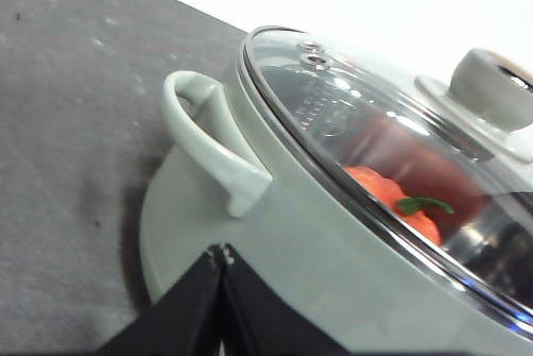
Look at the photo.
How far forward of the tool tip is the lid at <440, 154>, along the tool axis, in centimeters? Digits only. 19.1
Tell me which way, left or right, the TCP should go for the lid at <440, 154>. right
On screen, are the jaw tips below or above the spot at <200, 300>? above
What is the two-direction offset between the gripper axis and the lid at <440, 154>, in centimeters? right: 14.7, down: 3.6
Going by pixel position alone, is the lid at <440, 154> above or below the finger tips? above
